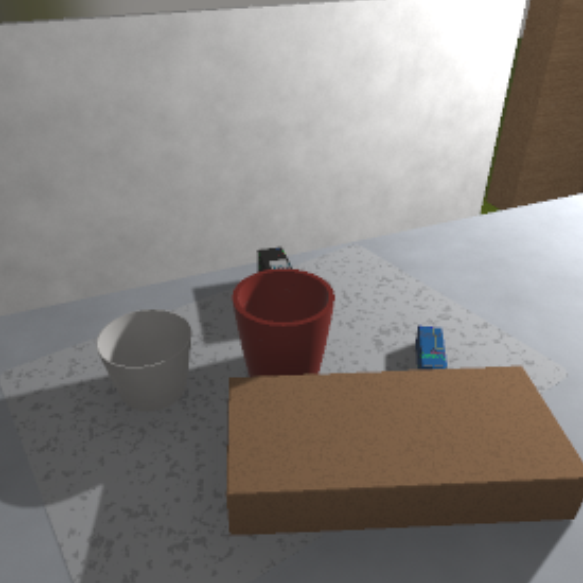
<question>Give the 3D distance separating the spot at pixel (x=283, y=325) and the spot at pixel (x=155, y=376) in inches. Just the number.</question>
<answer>3.8</answer>
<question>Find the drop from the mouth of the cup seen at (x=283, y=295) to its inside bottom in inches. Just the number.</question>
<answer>2.6</answer>
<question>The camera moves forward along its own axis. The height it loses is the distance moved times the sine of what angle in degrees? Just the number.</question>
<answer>34</answer>
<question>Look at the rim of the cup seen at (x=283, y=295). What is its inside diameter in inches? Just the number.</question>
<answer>2.6</answer>
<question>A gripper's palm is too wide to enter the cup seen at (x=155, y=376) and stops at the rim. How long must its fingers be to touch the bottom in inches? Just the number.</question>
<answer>1.9</answer>
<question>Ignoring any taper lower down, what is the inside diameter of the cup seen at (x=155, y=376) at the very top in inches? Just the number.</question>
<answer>2.6</answer>
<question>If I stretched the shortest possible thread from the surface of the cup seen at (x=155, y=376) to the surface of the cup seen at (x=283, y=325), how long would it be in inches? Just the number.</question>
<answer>1.3</answer>
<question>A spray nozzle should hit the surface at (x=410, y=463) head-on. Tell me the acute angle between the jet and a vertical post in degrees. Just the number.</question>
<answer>0</answer>
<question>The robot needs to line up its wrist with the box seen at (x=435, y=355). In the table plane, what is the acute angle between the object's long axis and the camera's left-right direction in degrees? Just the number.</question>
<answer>82</answer>
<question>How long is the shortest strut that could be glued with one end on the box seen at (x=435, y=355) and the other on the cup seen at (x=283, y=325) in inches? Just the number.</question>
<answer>2.9</answer>
